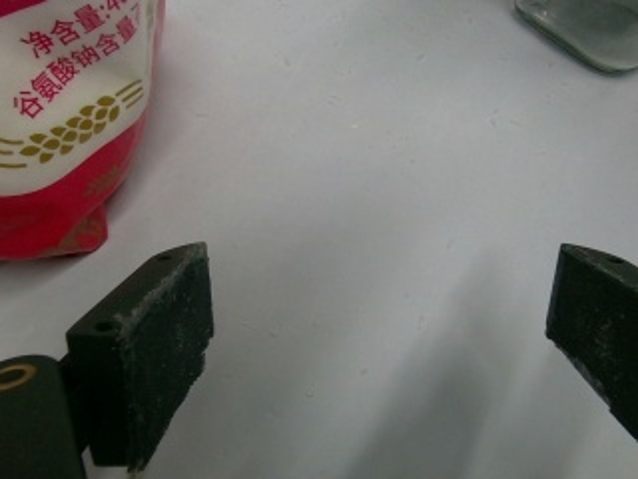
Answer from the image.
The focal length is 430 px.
### Would the crumpled red-and-white printed plastic bag at (28, 120) be more than 6 inches from the camera in this shot?
No

### So how far away from us is pixel (318, 98) in this picture? [inches] No need to be exact.
Approx. 7 inches

### What's the z-distance of pixel (575, 102) from the camera? [inches] No need to be exact.
Approx. 7 inches

### What's the distance to pixel (399, 436) from the camera position? [inches] No need to be exact.
Approx. 4 inches

### Which is nearer to the camera, would you say: pixel (519, 216) or pixel (543, 416)?
Pixel (543, 416)

